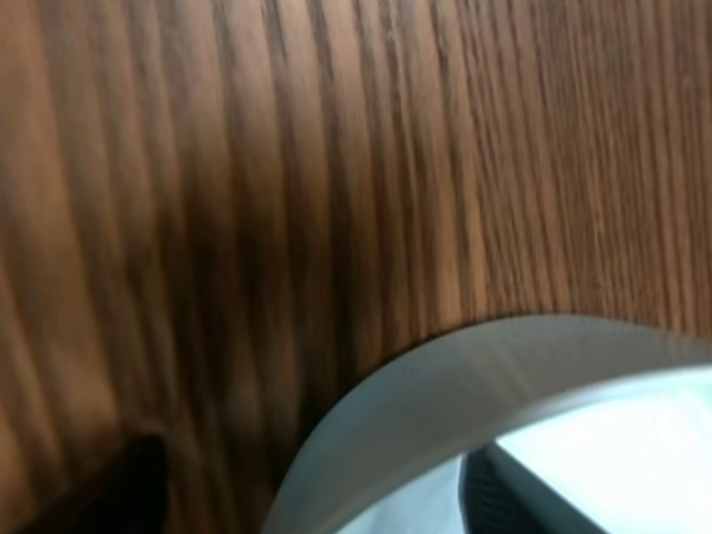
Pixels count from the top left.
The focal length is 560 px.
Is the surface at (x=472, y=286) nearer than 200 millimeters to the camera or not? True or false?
True

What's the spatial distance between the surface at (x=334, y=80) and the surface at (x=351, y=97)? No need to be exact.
About 4 millimeters

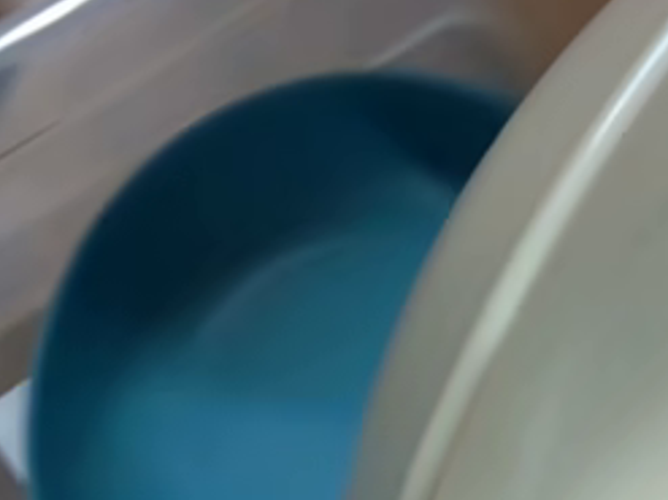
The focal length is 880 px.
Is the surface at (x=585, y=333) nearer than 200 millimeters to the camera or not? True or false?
True

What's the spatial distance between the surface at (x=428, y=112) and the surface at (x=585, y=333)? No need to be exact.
About 159 millimeters

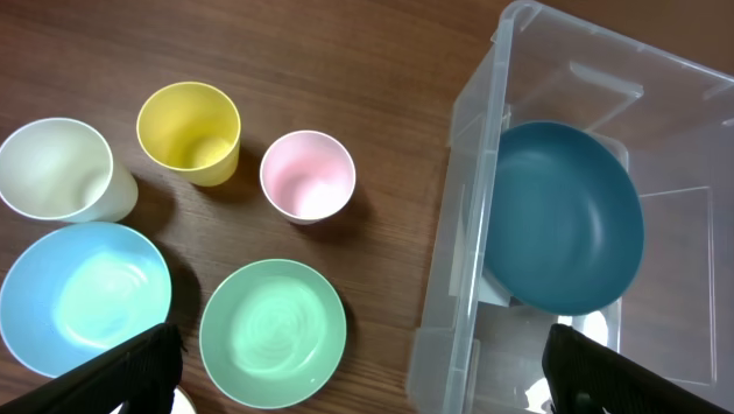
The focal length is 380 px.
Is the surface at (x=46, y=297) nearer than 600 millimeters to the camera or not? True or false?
True

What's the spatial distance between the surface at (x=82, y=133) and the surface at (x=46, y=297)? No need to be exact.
About 142 millimeters

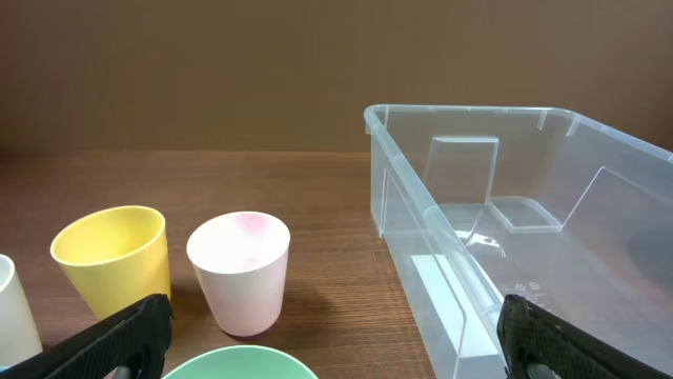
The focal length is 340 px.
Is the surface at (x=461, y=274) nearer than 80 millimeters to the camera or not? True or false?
False

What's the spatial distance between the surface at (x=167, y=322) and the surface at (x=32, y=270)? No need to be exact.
About 360 millimeters

